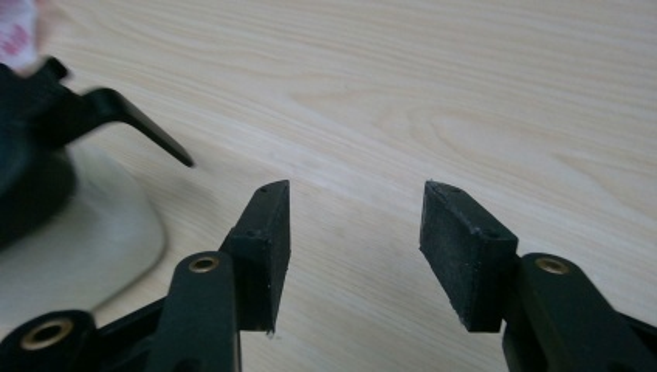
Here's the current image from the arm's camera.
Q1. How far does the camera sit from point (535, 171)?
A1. approx. 17.8 cm

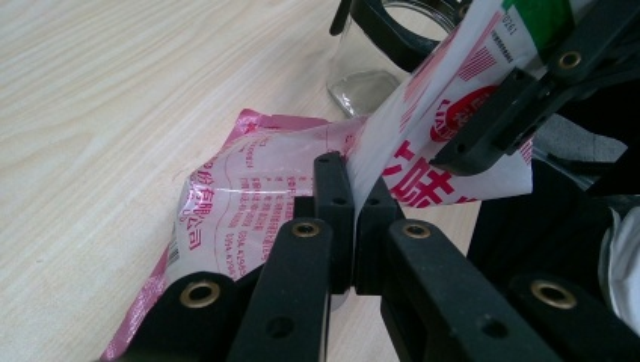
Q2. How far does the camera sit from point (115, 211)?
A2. approx. 17.7 cm

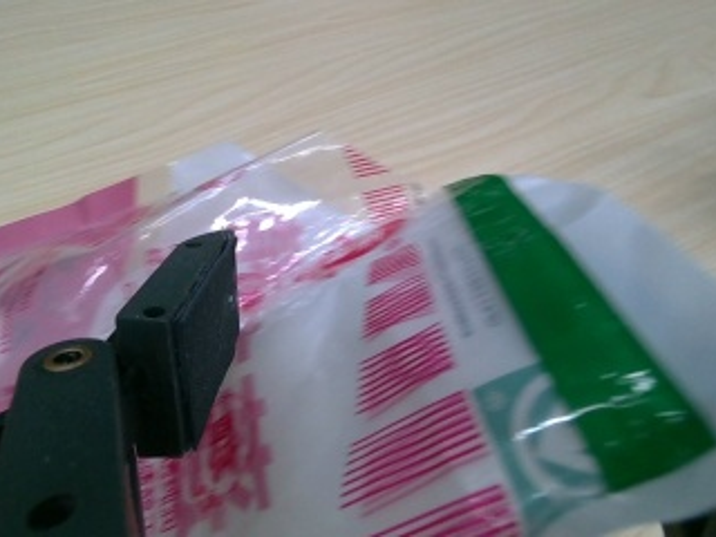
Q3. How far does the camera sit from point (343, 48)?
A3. approx. 32.8 cm

